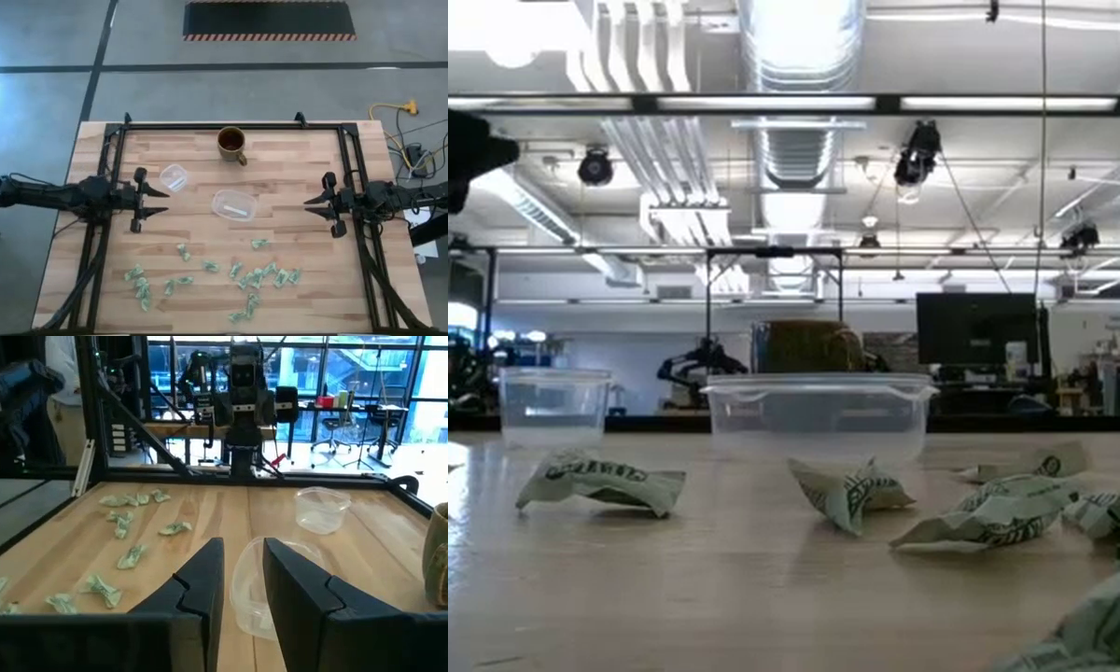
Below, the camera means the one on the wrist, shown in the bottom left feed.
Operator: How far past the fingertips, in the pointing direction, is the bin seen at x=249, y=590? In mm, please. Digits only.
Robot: 221
